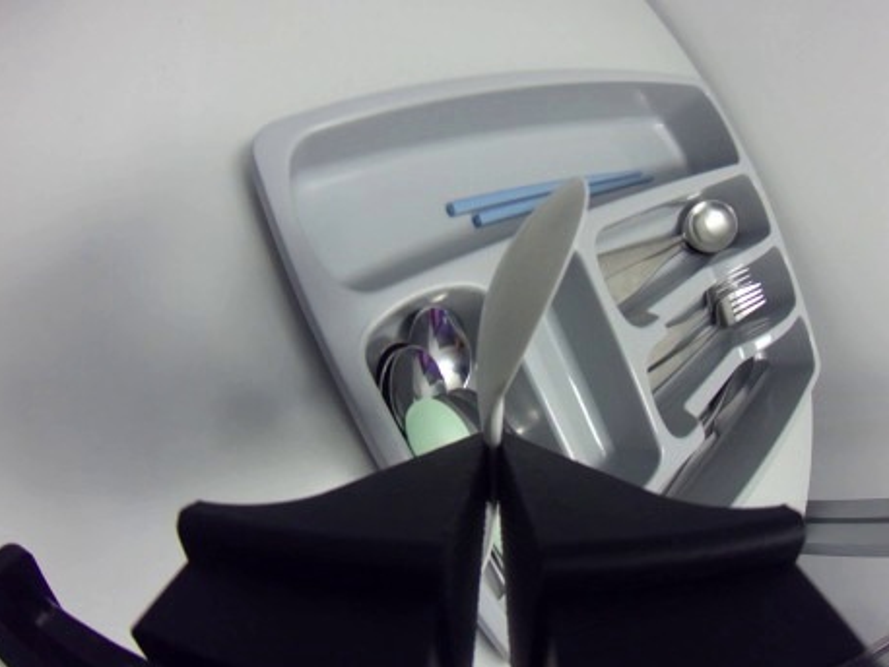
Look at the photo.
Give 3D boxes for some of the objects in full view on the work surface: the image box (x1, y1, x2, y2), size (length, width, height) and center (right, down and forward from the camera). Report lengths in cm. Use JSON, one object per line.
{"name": "gray cutlery tray", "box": [252, 72, 817, 504], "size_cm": [36.1, 28.4, 5.3], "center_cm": [11.9, -1.9, 23.7]}

